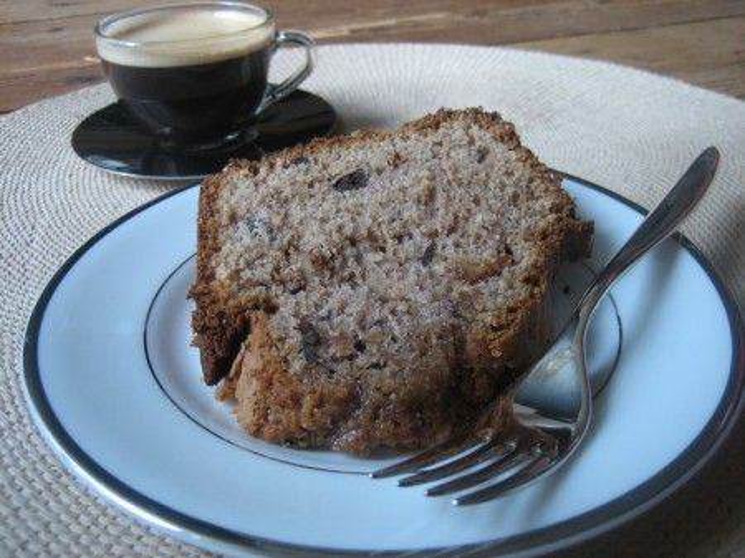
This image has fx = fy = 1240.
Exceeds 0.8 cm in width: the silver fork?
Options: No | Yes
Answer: Yes
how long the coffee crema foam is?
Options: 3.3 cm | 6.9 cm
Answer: 6.9 cm
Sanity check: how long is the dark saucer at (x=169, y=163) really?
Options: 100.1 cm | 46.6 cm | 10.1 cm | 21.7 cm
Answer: 10.1 cm
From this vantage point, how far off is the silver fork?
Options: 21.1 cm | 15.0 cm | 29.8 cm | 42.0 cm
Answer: 29.8 cm
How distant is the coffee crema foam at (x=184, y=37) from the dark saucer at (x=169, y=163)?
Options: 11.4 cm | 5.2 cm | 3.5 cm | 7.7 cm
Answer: 7.7 cm
